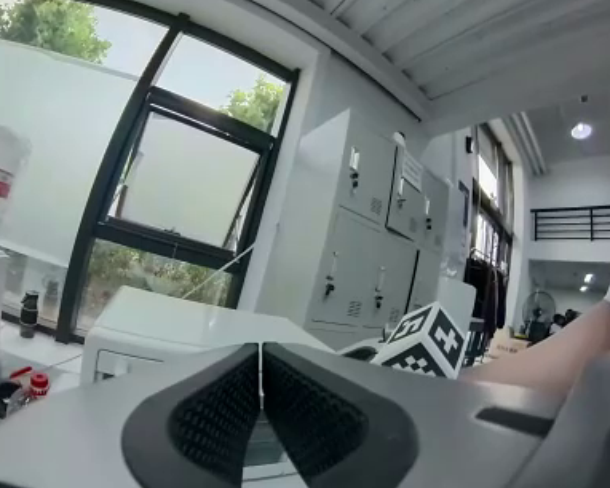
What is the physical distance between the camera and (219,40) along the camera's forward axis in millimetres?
1302

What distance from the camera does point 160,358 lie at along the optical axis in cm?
25.1

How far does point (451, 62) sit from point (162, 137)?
90.48 inches

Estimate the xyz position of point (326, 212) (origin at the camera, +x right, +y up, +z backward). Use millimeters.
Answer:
(84, 120, -934)

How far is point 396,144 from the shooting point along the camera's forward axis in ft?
3.759

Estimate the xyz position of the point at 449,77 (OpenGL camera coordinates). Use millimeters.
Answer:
(1316, 1400, -1733)

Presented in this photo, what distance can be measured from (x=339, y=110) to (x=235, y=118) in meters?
0.715

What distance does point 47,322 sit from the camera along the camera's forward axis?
84.1 centimetres

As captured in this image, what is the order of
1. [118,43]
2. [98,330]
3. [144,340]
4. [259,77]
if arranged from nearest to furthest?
1. [98,330]
2. [144,340]
3. [118,43]
4. [259,77]

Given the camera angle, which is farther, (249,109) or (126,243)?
(249,109)

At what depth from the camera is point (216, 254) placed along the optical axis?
1369 mm

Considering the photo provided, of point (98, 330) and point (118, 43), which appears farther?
point (118, 43)

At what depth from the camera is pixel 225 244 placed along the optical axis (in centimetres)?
160.3

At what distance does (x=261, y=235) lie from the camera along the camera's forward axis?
141.2 cm

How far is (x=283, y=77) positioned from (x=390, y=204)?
131.0 centimetres

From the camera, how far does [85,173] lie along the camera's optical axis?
37.76 inches

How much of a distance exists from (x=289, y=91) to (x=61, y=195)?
1.653 m

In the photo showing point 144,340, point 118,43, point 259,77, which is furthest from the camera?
point 259,77

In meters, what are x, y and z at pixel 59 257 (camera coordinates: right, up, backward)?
(-1.320, -0.100, -0.909)

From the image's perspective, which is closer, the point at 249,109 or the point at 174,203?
the point at 174,203

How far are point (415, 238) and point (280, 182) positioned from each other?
0.807 m

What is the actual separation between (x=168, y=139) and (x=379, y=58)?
5.631 ft

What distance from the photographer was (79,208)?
0.955 m
